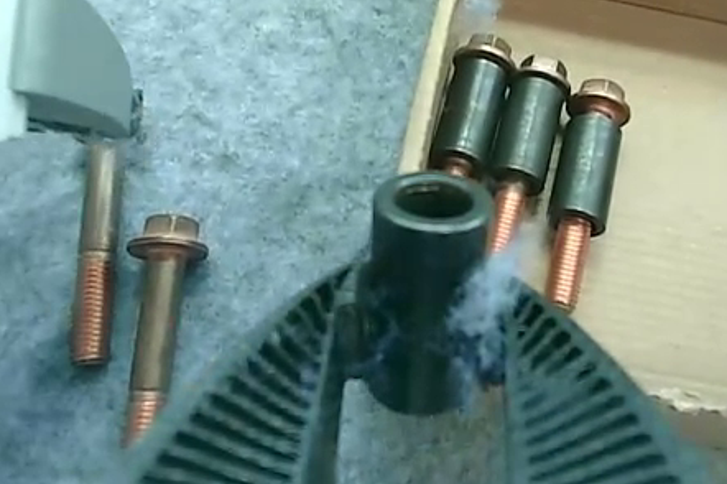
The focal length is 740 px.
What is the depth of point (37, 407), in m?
0.19
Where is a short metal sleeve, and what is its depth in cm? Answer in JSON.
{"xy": [586, 170], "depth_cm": 22.1}
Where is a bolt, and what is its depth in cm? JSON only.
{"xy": [170, 244], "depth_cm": 19.8}
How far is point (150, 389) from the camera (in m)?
0.19
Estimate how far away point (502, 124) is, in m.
0.23
